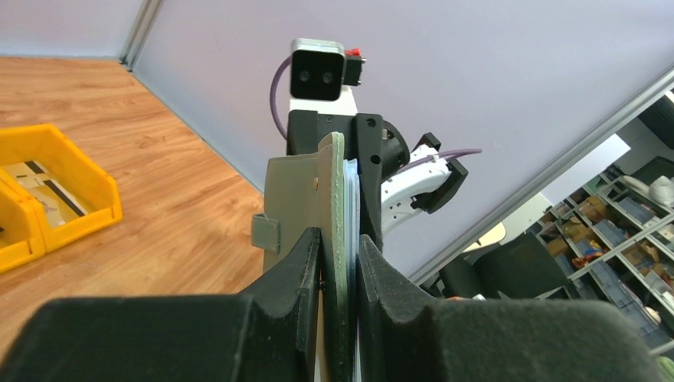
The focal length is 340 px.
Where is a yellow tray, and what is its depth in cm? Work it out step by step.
Pixel: (36, 143)
Edges: (21, 127), (91, 232)
Span in pixels = sqrt((91 - 21)^2 + (232 - 127)^2) = 126 px
True span ≈ 18.7 cm
Depth = focal length * true span / span in pixels = 340 * 18.7 / 126 = 50.5 cm
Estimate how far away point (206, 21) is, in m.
0.884
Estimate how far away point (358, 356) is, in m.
0.110
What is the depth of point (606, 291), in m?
4.156
